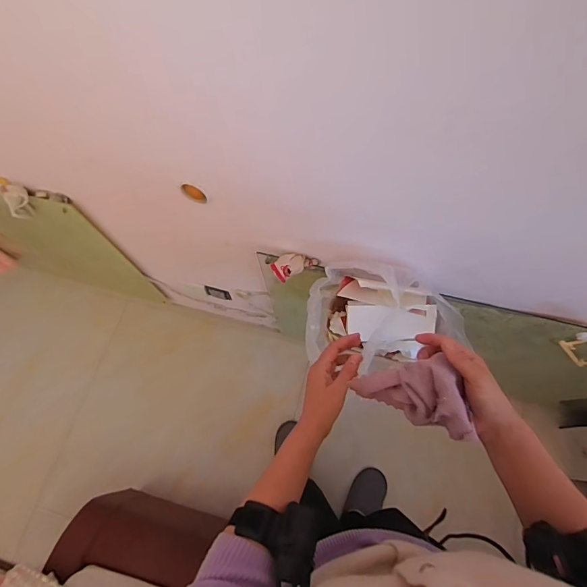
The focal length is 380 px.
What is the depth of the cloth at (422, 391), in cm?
46.5
